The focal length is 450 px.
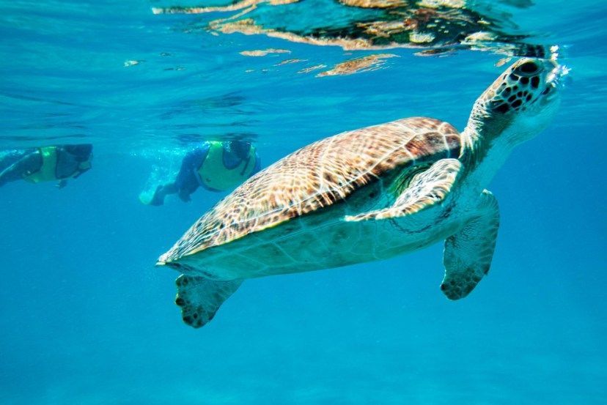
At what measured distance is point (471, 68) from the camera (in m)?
13.2

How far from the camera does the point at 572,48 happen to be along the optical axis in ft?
36.8

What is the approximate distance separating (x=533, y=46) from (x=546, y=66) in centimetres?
821

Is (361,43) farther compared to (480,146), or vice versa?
(361,43)

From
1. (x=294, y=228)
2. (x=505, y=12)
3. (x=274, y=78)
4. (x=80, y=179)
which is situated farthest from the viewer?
(x=80, y=179)

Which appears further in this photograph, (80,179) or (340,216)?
(80,179)

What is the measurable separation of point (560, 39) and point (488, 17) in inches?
111

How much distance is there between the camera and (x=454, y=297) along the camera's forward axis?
5.25 metres

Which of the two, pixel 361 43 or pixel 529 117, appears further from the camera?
pixel 361 43

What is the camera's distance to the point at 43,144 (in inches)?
784

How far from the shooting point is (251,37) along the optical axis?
9.46 m

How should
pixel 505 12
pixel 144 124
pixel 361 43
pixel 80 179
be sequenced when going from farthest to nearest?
pixel 80 179
pixel 144 124
pixel 361 43
pixel 505 12

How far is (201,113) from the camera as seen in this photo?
16.6 m

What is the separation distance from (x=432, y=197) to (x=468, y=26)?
763cm

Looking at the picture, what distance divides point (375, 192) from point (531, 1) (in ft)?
21.2

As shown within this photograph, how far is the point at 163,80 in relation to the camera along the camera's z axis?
12242 mm

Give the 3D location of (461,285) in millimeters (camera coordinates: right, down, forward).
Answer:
(1861, 984, 5262)

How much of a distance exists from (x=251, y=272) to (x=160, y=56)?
7.37 m

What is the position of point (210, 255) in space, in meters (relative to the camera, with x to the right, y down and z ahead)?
(-0.91, 0.52, 4.34)

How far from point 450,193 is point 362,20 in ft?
21.2

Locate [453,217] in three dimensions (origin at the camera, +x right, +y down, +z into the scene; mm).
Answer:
(1442, 148, 4297)

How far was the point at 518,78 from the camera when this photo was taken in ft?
11.8

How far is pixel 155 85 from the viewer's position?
1263 cm
